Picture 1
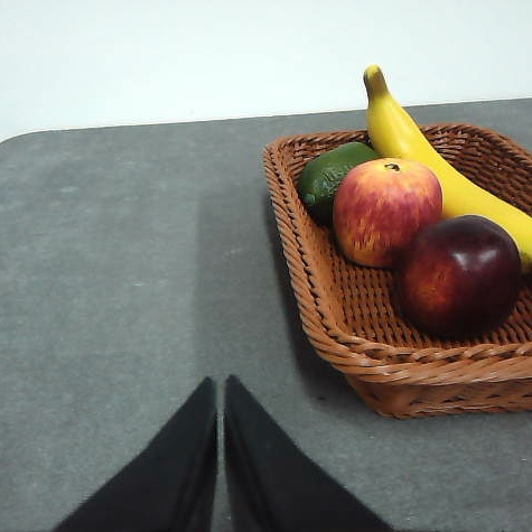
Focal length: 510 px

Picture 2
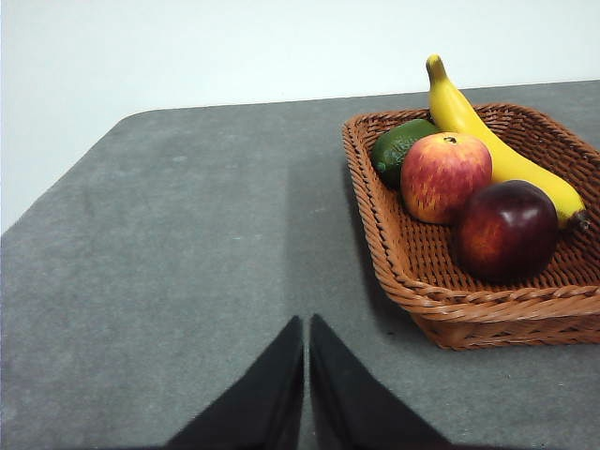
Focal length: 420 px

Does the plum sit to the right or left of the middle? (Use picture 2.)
right
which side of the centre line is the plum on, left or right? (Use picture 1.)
right
